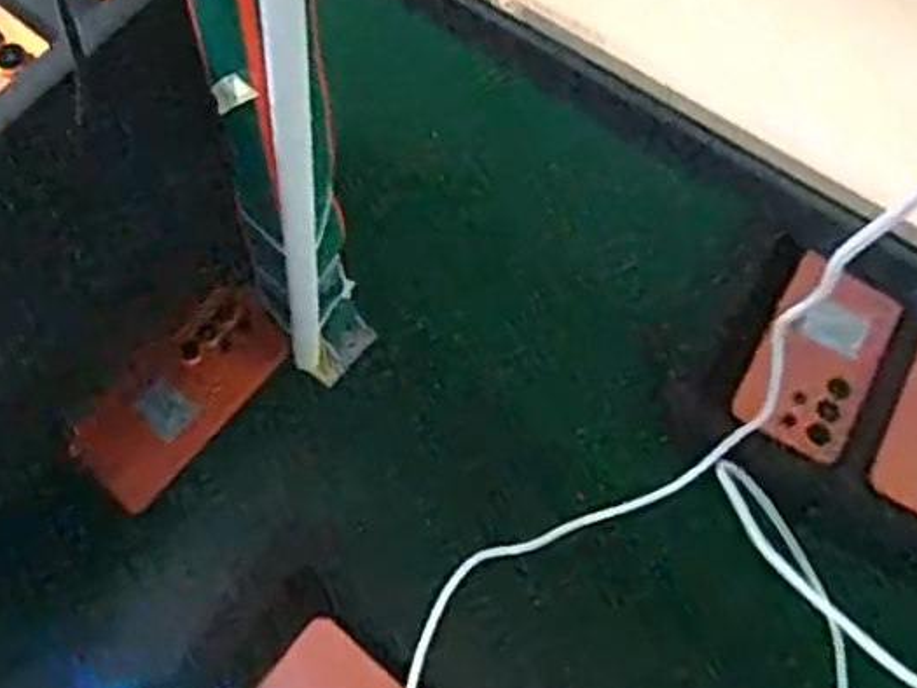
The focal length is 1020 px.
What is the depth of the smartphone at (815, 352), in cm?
75.0
